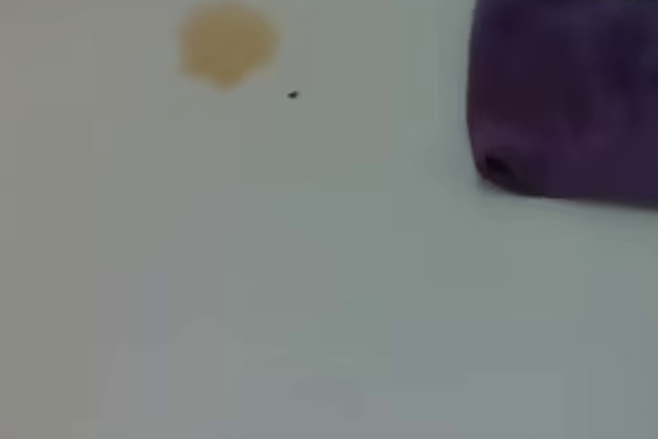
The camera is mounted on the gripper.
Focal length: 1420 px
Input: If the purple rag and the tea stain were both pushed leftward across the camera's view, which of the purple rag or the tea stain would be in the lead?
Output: the tea stain
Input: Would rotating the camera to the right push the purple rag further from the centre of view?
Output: no
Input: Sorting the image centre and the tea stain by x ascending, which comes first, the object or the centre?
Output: the object
